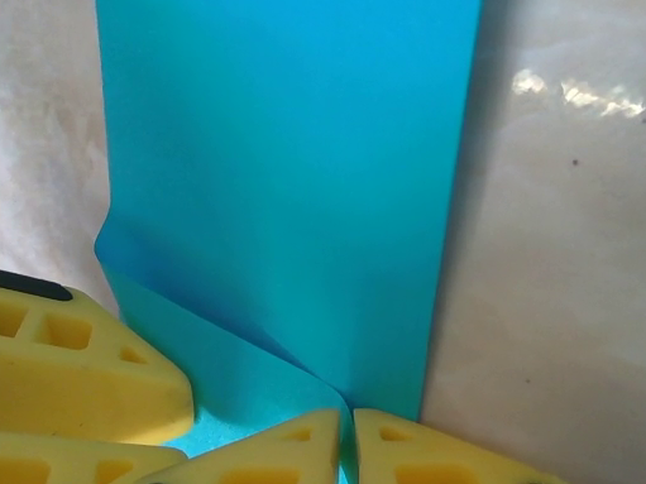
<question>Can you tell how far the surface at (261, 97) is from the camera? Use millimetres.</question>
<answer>87</answer>
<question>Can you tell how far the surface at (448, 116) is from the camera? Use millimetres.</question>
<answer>66</answer>
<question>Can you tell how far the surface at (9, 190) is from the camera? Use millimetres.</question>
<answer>172</answer>
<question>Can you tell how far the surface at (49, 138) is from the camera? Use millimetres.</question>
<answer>143</answer>
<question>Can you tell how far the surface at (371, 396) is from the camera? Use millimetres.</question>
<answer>87</answer>
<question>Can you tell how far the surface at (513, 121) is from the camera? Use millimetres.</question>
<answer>61</answer>
